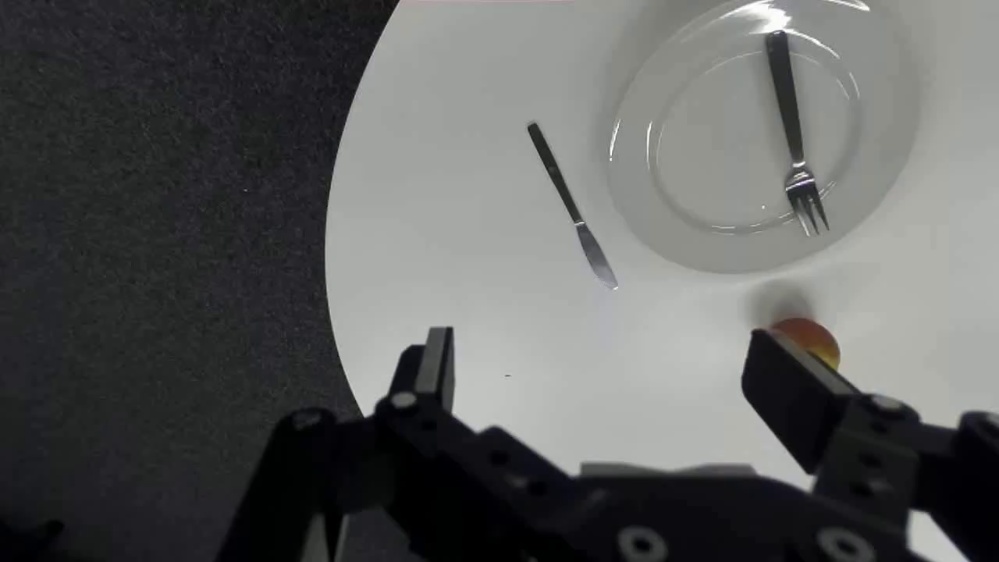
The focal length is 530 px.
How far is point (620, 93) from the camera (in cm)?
48.1
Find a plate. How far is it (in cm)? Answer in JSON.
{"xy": [698, 147], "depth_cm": 49.2}
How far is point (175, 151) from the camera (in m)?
1.365
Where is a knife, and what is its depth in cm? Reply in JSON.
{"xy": [591, 248], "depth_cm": 56.4}
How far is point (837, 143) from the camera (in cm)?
47.1
